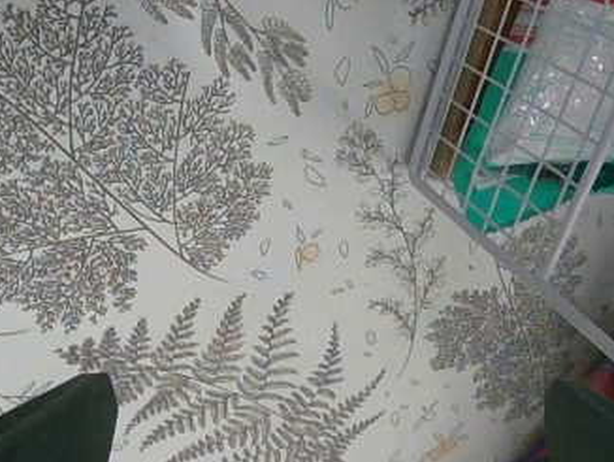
Who's closer to the camera, the surface at column 323, row 351 or the surface at column 447, row 138? Tell me briefly.
It's the surface at column 447, row 138.
Which object, the surface at column 426, row 206 or the surface at column 149, row 46, has more distance to the camera? Tell me briefly.
The surface at column 426, row 206 is the more distant one.
Tell me the distance from the viewpoint to the surface at column 223, row 85. No need to be exact. Tell me briefly.
I'd say 0.24 meters.
From the camera, how far is the surface at column 159, row 136? No need to be exact. Tell me briefly.
About 0.24 meters.
